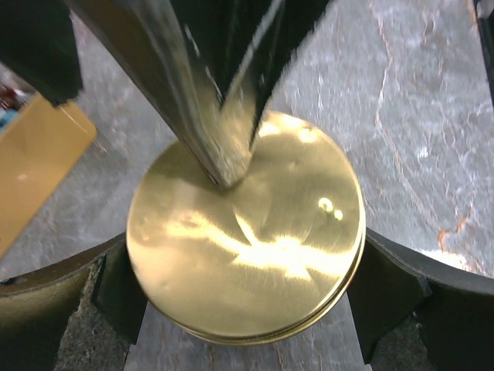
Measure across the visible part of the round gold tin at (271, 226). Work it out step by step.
Real span ≈ 7.7 cm
Edges: (132, 270), (362, 198)
Span in the image = √((362 - 132)² + (270 - 198)²) = 241 px
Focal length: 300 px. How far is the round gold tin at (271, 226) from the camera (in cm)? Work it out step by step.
Depth = focal length × real span / span in the image = 300 × 7.7 / 241 = 9.6 cm
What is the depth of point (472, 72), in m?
0.21
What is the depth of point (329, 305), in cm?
8.7
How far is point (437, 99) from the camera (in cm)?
20.2
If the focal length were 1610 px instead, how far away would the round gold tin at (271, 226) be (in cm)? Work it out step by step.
Depth = focal length × real span / span in the image = 1610 × 7.7 / 241 = 51.4 cm
